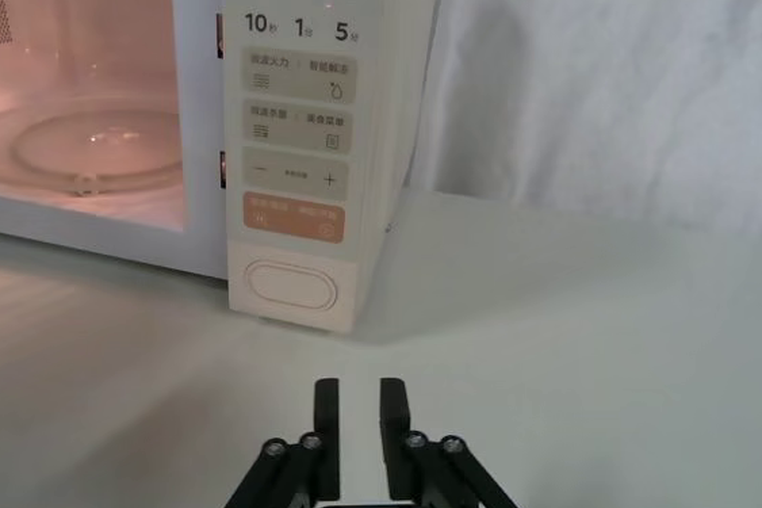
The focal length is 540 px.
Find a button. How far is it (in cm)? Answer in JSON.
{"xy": [287, 285], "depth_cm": 32.1}
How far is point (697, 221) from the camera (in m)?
0.59
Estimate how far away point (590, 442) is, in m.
0.29
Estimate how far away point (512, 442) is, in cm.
28.3
